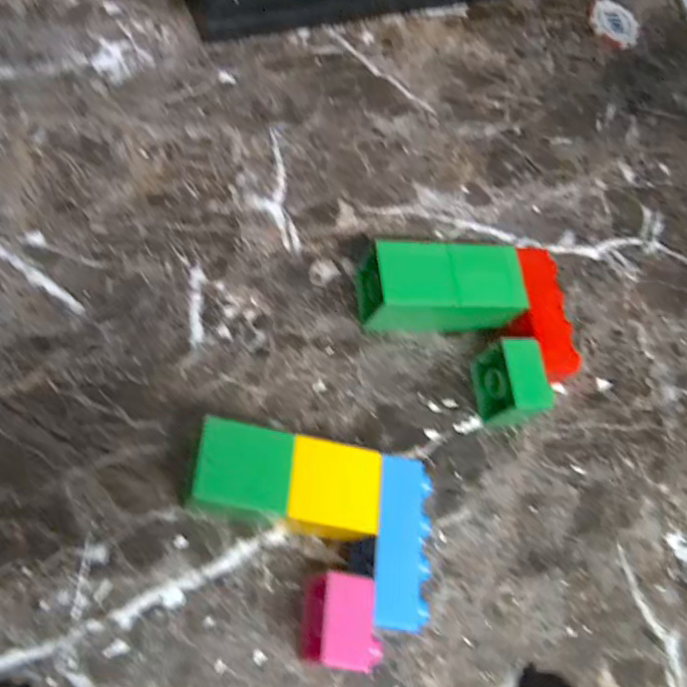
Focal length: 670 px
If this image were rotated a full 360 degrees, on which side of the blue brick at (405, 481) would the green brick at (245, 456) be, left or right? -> Left
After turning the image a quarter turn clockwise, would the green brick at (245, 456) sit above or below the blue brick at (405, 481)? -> Above
